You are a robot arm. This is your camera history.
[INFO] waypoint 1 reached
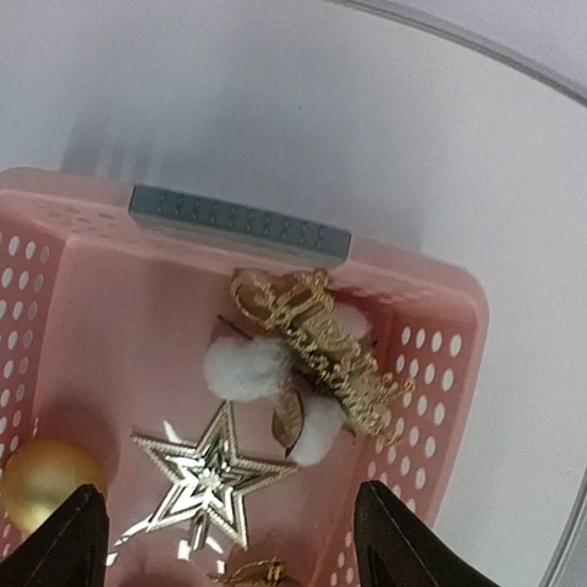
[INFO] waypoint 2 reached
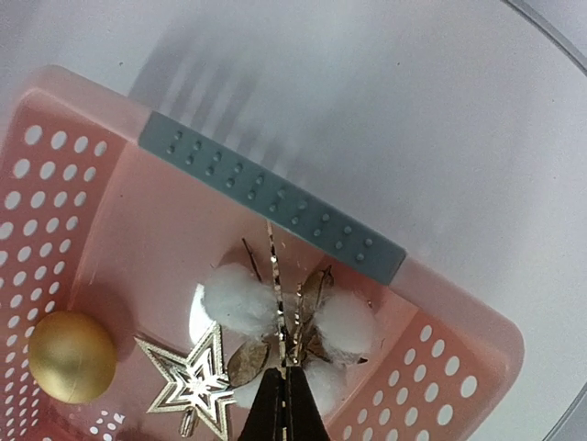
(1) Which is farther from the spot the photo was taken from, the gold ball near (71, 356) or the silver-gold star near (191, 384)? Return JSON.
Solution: {"result": "silver-gold star"}
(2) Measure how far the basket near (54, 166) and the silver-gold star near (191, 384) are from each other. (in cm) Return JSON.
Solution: {"result_cm": 14.6}
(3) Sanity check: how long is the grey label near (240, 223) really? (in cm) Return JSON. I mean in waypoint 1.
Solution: {"result_cm": 8.0}
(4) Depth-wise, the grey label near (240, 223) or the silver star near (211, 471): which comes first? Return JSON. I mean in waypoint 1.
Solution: {"result": "grey label"}
